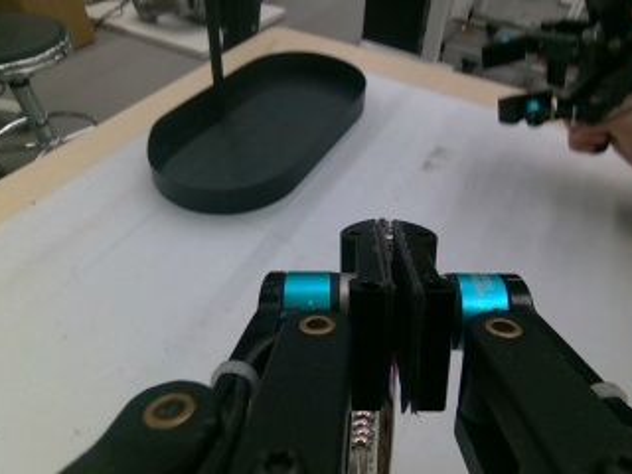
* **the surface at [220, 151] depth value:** 0.449 m
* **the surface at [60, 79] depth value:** 1.825 m
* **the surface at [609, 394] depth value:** 0.060 m
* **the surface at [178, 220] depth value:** 0.381 m
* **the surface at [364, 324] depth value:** 0.080 m
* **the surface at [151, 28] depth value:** 2.120 m
